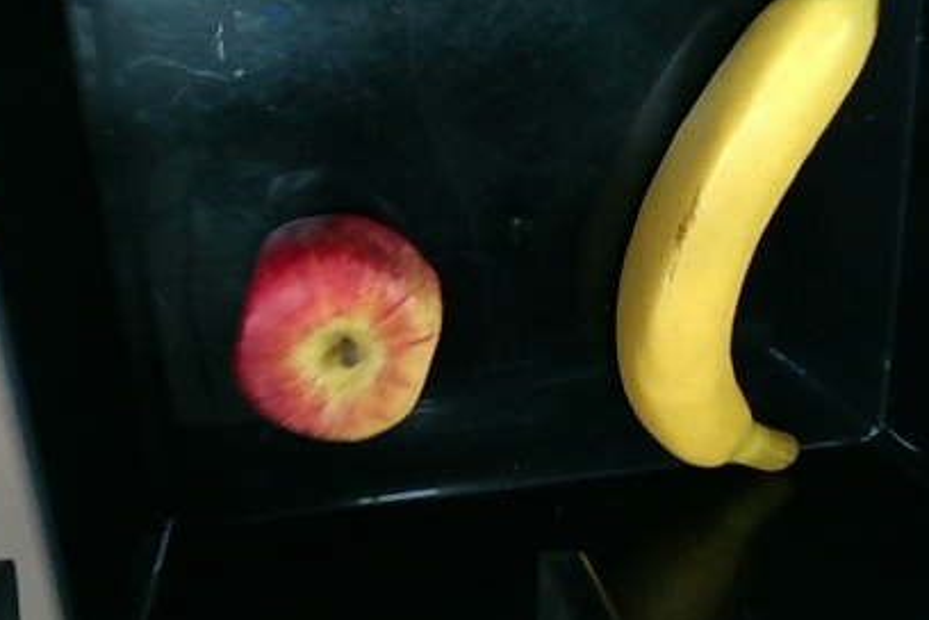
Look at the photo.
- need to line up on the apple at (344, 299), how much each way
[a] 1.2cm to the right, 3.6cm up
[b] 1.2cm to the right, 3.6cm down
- [a] 1.2cm to the right, 3.6cm up
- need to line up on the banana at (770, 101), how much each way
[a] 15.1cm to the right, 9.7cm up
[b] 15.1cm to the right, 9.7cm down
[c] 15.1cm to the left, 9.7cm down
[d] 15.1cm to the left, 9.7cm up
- [a] 15.1cm to the right, 9.7cm up
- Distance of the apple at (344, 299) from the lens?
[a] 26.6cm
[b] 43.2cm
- [a] 26.6cm
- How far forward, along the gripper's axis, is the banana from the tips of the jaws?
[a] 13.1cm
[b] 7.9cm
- [a] 13.1cm
